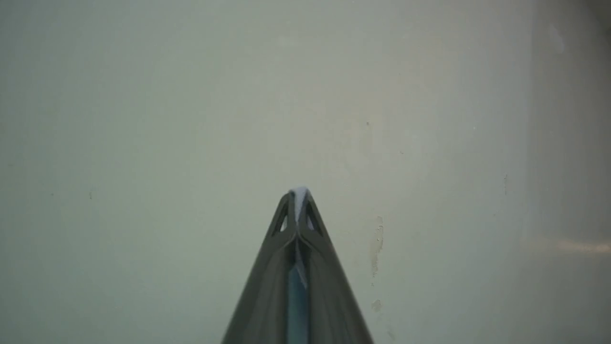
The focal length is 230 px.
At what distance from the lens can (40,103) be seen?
0.15 m

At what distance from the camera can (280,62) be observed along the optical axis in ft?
0.75

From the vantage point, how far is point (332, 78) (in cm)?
24.5
